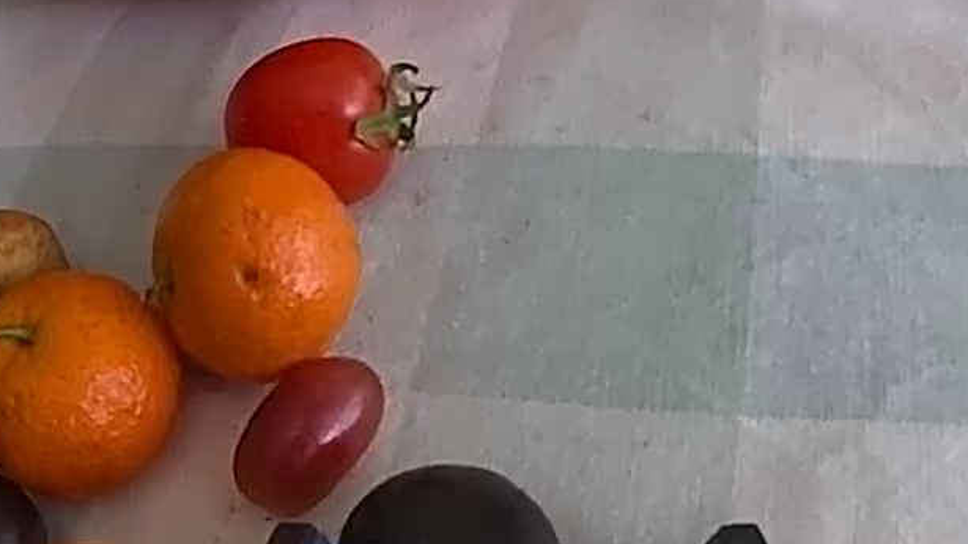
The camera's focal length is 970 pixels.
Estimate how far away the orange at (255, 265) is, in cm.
15.2
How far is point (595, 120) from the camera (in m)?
0.182
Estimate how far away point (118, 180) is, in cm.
19.6
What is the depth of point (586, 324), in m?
0.159
